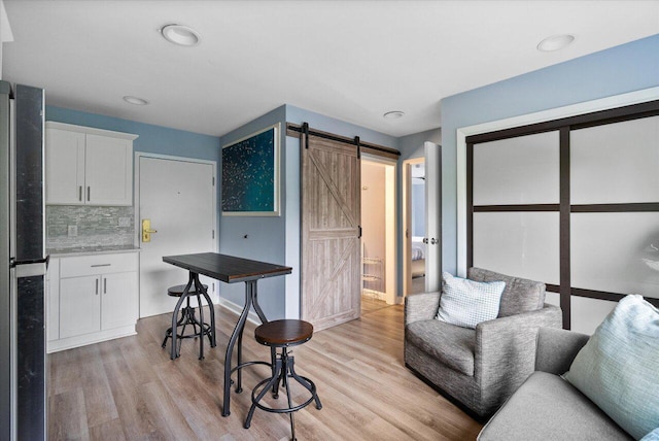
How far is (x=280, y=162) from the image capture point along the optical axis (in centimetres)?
345

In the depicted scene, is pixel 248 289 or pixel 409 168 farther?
pixel 409 168

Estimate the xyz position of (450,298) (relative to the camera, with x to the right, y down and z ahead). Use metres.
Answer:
(0.96, 0.62, 2.55)

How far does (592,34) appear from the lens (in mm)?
2062

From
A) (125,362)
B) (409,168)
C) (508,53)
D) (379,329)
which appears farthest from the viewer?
(409,168)

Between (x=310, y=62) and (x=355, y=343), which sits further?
(x=355, y=343)

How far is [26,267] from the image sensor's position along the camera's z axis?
1.30 meters

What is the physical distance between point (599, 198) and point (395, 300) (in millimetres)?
2900

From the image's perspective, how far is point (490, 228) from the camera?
2865 millimetres

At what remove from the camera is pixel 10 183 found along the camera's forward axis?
125 centimetres

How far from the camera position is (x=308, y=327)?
6.72 ft

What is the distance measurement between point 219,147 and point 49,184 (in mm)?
2073

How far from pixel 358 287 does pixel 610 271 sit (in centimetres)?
249

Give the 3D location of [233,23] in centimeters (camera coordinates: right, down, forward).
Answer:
(-58, -120, 195)

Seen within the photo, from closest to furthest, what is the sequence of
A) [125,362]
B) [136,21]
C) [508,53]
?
[136,21] → [508,53] → [125,362]

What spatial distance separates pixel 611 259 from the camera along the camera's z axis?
2.27 m

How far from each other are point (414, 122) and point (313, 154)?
136 cm

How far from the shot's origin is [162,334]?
3443 millimetres

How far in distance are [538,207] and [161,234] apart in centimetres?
422

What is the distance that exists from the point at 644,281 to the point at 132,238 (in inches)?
194

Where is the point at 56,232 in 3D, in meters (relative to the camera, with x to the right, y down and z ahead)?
(-2.97, 0.13, 3.48)

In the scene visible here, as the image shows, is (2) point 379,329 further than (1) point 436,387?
Yes

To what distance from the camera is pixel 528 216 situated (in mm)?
2654
